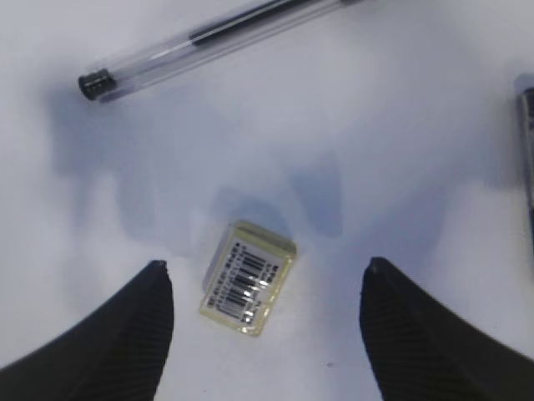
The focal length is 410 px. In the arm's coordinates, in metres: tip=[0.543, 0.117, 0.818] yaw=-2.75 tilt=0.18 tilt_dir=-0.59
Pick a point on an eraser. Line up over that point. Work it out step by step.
Eraser: at (247, 277)
Where the gripper would land: (266, 260)
Error right in the image ≈ -0.006 m
Error up in the image ≈ -0.006 m
Image right, in the arm's axes = (cos(yaw), sin(yaw)) = (cos(-2.75), sin(-2.75)) = (-0.924, -0.382)
Image up, in the arm's axes = (-sin(yaw), cos(yaw)) = (0.382, -0.924)
Move = error right × image right + error up × image up = -0.006 × (-0.924, -0.382) + (-0.006) × (0.382, -0.924) = (0.003, 0.008) m
Goal = tip + move = (0.543, 0.117) + (0.003, 0.008) = (0.546, 0.125) m
Length of the move = √(0.003² + 0.008²) = 0.009 m
Lined up before the move (within 0.02 m)? 0.009 < 0.02, so yes
